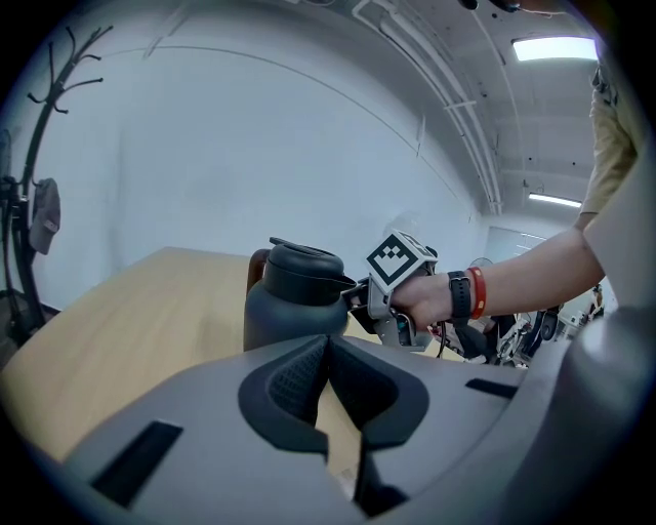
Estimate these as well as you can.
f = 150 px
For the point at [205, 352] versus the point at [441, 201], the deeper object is the point at [441, 201].
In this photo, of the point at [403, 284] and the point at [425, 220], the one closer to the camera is the point at [403, 284].
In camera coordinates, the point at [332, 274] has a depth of 7 in.
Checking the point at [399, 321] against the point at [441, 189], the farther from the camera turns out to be the point at [441, 189].
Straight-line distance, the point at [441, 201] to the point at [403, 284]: 106 in.
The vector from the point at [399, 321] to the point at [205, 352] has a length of 14 in.
